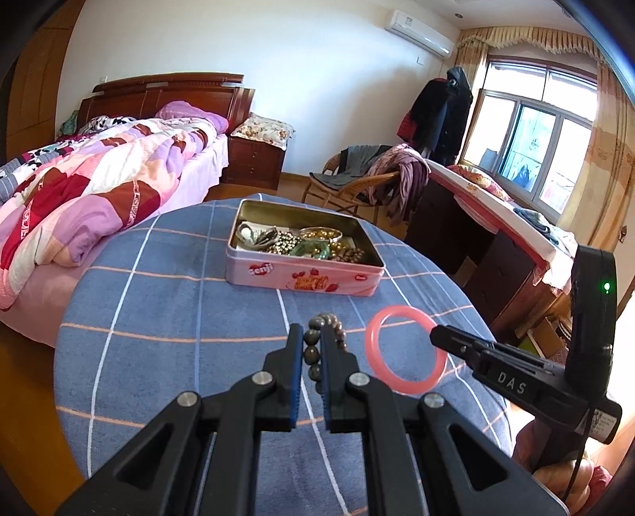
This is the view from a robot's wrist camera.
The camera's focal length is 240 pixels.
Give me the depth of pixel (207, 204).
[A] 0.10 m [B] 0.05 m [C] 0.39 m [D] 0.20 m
C
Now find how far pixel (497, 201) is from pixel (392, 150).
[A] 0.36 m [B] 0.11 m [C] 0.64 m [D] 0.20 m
C
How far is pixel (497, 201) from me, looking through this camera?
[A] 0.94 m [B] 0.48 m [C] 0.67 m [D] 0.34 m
A
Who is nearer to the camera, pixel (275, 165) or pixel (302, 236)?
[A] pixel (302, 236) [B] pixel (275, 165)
A
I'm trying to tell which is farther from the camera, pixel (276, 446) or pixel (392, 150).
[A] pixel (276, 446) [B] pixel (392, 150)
B
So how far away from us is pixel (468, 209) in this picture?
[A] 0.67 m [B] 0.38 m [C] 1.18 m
C
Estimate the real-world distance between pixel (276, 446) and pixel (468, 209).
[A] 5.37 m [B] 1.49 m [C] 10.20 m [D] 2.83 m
B
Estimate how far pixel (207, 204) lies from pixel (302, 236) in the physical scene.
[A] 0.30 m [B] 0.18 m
B
